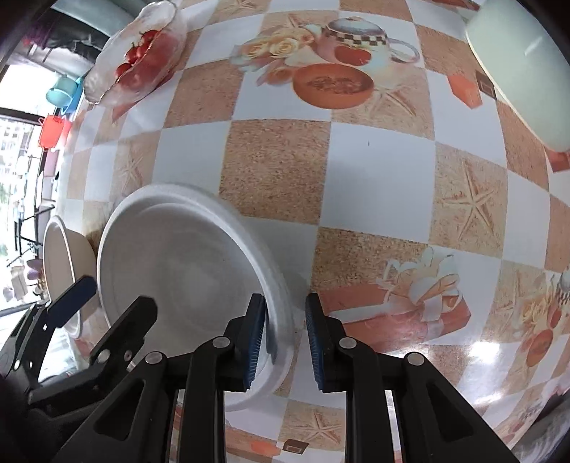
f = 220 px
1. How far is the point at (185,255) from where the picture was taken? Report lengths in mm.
149 millimeters
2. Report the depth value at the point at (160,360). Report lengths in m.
0.061 meters
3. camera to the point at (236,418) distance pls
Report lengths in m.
0.156 meters
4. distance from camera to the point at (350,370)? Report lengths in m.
0.063 meters
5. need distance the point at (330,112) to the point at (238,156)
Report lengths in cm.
7.1 centimeters
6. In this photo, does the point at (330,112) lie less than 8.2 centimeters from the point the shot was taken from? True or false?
false
